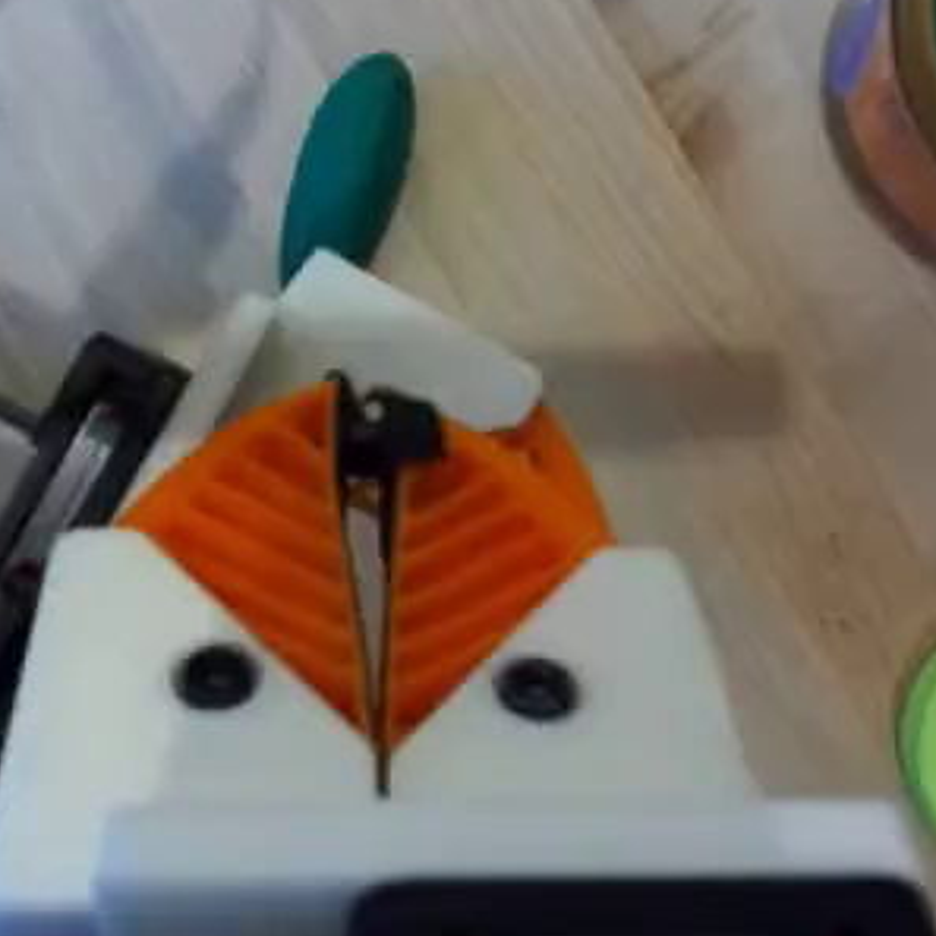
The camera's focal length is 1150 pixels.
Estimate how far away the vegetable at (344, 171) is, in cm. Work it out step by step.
Actual size ≈ 3.6 cm
Edges: (294, 159), (401, 185)
Size in the image = √((401 − 294)² + (185 − 159)²) = 110 px
Depth = focal length × actual size / size in the image = 1150 × 3.6 / 110 = 37.6 cm
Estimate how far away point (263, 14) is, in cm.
39.8
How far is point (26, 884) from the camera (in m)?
0.116
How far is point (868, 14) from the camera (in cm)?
33.8
